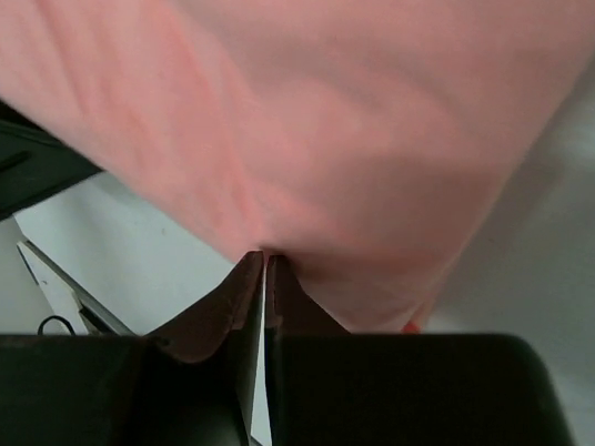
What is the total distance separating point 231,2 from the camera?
0.120 metres

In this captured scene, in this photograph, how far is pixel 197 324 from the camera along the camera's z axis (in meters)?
0.085

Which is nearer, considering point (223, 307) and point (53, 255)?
point (223, 307)

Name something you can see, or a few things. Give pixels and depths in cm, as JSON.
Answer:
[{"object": "white table", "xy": [572, 277], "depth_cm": 12.2}, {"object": "pink shirt", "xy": [294, 89], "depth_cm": 12.4}]

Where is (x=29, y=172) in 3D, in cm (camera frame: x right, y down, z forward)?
(-15.0, -2.8, 23.6)

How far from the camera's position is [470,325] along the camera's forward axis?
15.5cm

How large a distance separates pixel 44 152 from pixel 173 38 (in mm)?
134

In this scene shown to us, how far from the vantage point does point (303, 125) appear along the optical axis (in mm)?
127

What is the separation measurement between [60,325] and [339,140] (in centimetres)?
61.2

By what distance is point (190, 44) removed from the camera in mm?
143

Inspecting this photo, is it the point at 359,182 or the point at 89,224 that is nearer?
the point at 359,182

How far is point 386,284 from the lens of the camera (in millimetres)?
139

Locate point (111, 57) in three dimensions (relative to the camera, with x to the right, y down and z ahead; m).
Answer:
(-0.072, -0.064, 0.165)

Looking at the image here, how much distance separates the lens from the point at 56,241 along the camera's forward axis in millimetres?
539

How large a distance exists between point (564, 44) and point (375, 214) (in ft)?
0.194

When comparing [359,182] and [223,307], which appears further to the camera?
[359,182]

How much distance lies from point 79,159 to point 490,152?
214 mm

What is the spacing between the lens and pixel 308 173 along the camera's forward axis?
0.130 meters
